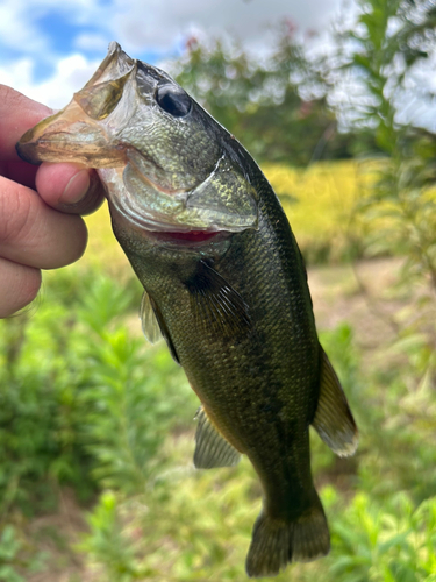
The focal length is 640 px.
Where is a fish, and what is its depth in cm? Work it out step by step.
Location: (212, 289)
Edges: (109, 47), (328, 549)
Span in the image = sqrt((328 - 109)^2 + (549 - 47)^2) = 548 px
Real span: about 20.5 cm
Distance = focal length * real span / span in the image = 640 * 20.5 / 548 = 23.9 cm
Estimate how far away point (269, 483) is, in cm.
27.1
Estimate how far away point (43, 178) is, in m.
0.236
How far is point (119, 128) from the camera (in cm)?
23.3
